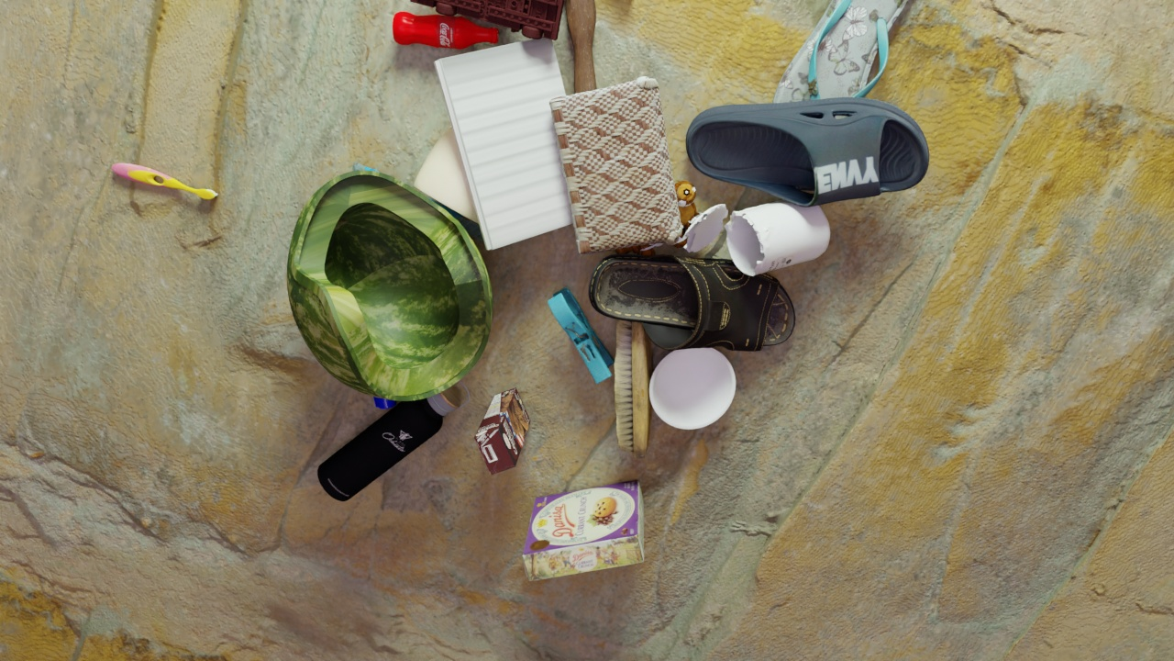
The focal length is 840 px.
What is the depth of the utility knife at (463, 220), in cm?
103.9
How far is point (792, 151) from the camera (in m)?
0.888
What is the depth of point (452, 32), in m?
0.950
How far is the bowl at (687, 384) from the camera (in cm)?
106.3
